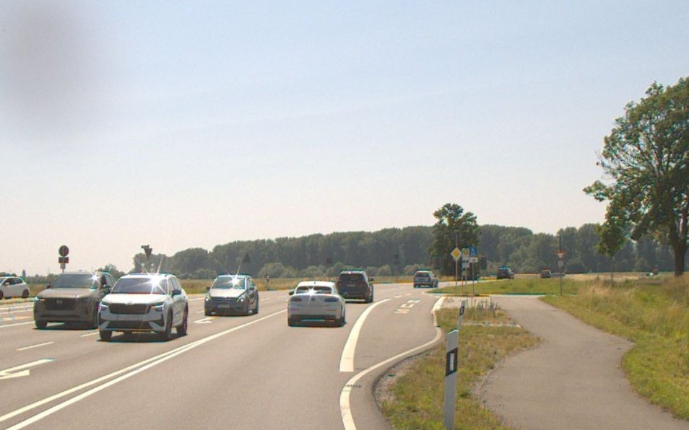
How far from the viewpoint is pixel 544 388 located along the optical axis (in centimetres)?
1982

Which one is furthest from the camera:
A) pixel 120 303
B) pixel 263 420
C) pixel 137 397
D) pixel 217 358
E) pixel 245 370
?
pixel 120 303

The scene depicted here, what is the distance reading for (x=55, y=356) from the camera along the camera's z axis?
76.3 ft

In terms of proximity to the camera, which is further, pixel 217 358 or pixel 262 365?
pixel 217 358

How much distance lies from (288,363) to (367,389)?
526cm

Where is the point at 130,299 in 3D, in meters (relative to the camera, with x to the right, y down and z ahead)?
(-5.52, 2.08, 29.73)

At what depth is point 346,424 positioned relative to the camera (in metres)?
13.0

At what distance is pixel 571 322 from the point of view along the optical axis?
144ft

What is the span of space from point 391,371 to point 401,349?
6486 mm

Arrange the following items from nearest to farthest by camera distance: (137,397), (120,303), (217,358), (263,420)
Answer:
(263,420) < (137,397) < (217,358) < (120,303)

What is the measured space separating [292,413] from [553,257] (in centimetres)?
6055

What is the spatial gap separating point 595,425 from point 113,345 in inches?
590

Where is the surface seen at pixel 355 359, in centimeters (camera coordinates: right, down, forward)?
(23, 283, 2391)

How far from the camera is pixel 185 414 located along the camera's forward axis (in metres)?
13.8

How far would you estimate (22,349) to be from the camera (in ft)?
83.3

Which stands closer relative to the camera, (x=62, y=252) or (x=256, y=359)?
(x=256, y=359)

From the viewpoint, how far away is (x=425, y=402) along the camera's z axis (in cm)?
1555

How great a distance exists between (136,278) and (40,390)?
603 inches

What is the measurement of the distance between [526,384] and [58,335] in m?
15.5

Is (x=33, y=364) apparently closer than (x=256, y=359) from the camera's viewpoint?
Yes

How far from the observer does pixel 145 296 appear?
30189mm

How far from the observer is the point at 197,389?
1681cm

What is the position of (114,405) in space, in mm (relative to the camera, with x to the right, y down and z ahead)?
(-2892, 2294, 14435)
